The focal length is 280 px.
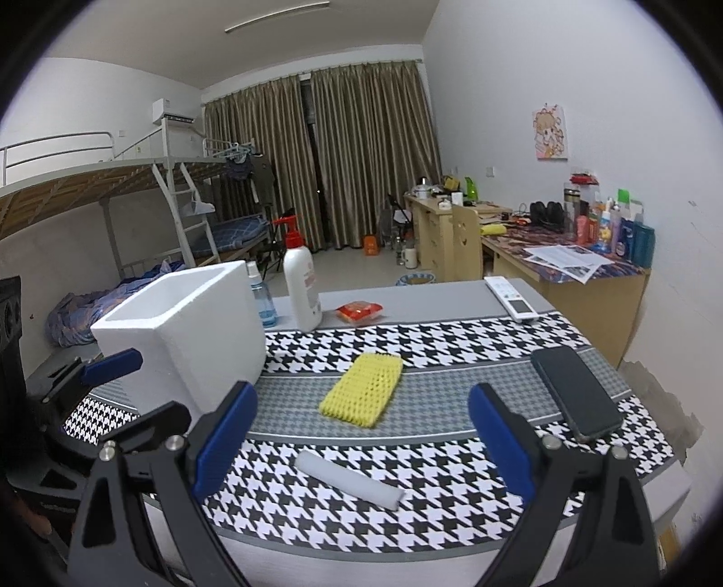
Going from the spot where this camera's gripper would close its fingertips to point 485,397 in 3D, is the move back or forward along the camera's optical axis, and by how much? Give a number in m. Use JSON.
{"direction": "back", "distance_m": 0.033}

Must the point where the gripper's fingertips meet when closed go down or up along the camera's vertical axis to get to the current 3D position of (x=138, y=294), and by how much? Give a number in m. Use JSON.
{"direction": "up", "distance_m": 0.056}

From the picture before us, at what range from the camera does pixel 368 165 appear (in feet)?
11.335

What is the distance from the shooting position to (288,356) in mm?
418

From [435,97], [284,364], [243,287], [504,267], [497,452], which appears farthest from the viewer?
[435,97]

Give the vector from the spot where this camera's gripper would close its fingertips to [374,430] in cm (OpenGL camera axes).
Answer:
(1.2, -9.5, -14.7)

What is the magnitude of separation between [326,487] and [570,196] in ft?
4.017

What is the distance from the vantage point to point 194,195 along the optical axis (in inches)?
71.34

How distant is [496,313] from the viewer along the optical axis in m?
0.460

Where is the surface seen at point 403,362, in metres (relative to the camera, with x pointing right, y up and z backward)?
(0.057, -0.076, -0.376)

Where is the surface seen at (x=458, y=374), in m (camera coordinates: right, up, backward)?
(0.124, -0.087, -0.337)

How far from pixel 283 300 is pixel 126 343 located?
1.363ft

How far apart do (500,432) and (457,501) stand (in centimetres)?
16.8

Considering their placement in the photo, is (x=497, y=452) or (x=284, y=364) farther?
(x=284, y=364)

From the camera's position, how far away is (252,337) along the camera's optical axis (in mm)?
360

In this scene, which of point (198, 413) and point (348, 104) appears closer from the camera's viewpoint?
point (198, 413)

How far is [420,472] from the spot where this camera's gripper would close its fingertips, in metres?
0.158

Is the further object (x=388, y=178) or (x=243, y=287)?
(x=388, y=178)

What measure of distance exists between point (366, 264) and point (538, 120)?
2.400 metres

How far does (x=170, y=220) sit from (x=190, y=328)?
3478mm

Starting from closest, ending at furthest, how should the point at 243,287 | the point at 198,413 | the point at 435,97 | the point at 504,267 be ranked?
1. the point at 198,413
2. the point at 243,287
3. the point at 504,267
4. the point at 435,97

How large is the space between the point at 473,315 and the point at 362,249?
11.428 feet

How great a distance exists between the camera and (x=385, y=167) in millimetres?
3444

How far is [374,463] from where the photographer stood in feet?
0.778

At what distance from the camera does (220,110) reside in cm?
301.3

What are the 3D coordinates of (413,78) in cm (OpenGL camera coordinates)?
(70.6, 318.6, -281.5)

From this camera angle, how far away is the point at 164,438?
96 millimetres
